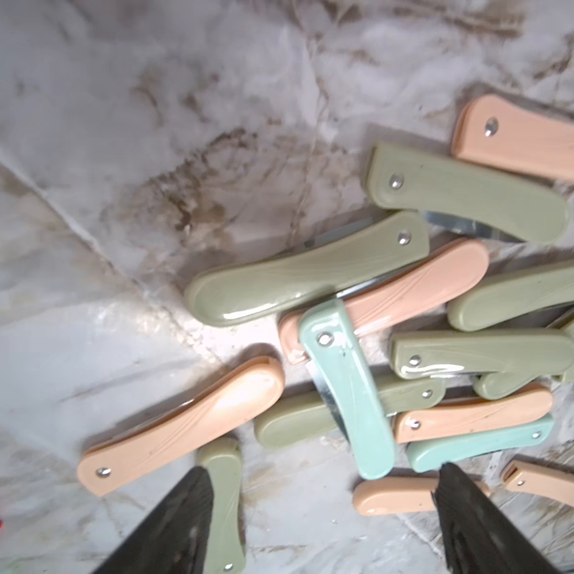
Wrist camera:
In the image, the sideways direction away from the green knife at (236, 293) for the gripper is right.
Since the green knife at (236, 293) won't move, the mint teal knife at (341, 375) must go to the left in the image to meet it.
